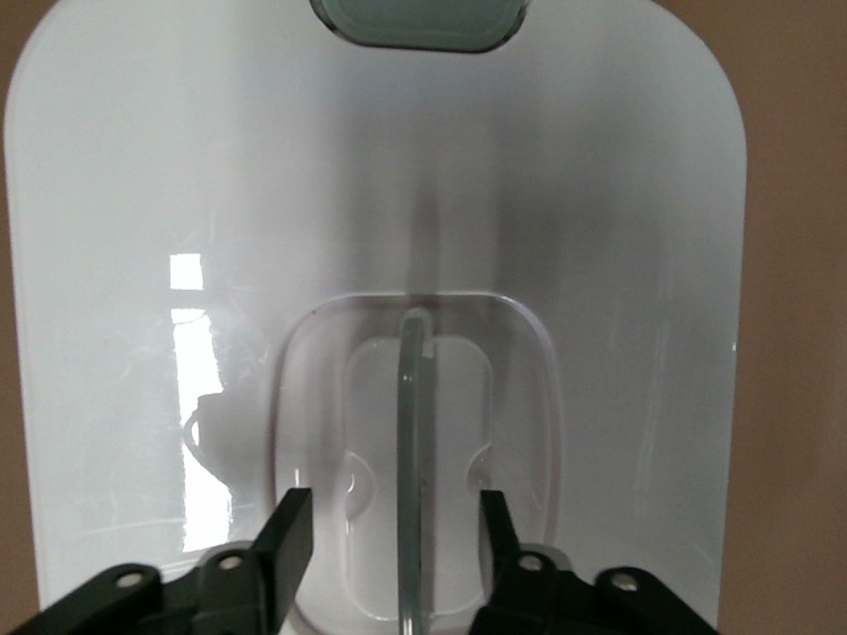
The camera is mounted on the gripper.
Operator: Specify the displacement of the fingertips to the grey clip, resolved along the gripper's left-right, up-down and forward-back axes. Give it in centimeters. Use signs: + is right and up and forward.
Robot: 0.7, 15.3, 0.2
